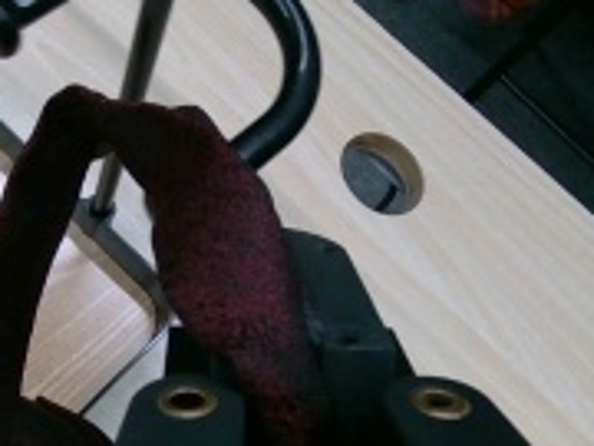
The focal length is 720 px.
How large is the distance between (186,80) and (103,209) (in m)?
0.110

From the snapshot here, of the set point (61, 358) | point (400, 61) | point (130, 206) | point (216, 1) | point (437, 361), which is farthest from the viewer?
point (400, 61)

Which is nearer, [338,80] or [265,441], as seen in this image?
[265,441]

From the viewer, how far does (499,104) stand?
141.7 cm

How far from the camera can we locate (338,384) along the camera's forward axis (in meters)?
0.080

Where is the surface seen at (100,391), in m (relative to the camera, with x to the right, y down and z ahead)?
(-0.078, 0.067, 0.277)

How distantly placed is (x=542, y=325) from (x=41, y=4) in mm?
327

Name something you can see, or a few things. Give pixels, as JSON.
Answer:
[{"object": "band", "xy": [206, 203]}]

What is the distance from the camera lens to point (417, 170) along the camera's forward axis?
1.327 ft

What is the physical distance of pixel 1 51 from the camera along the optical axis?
0.406 ft

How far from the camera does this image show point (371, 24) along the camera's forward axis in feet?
1.433

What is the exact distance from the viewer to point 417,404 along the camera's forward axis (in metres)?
0.073

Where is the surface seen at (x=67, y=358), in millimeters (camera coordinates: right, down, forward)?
(-92, 54, 276)

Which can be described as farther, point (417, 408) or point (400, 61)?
point (400, 61)

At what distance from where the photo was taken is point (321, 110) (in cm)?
39.3

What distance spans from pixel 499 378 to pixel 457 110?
0.157 meters

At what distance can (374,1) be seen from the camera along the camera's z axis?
137.9cm

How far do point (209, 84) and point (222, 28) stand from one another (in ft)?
0.130
